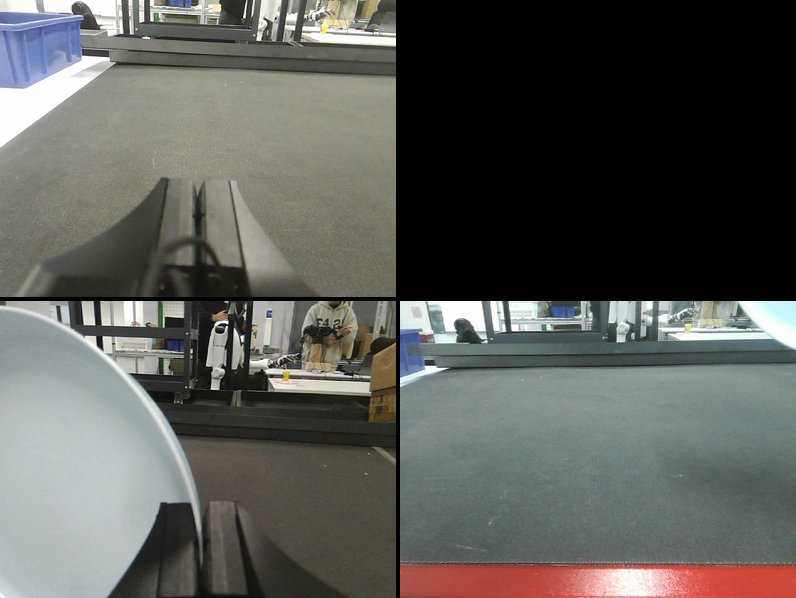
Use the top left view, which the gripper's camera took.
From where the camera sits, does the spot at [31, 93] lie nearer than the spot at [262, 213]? no
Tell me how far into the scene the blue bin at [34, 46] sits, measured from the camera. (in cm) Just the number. 79.3
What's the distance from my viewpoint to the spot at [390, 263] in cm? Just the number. 27.2
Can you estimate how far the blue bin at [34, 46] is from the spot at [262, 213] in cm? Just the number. 73.3
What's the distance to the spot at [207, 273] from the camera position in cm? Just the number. 7.5
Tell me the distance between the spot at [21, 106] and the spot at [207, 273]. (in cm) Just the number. 67.8
